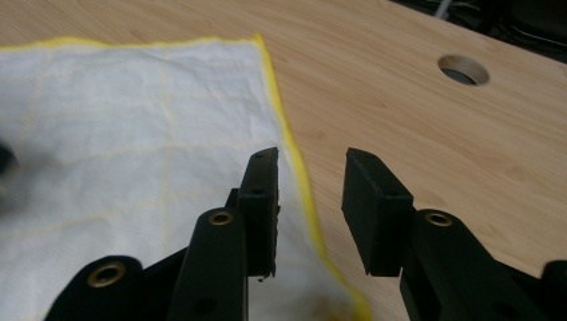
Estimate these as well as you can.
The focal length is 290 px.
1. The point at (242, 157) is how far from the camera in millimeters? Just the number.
194
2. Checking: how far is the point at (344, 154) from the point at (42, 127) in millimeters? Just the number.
213
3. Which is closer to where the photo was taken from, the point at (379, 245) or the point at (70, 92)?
point at (379, 245)
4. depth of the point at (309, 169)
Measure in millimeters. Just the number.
198
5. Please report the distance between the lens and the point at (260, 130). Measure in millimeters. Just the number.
213
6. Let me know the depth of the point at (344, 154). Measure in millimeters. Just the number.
207
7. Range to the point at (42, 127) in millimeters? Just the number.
201
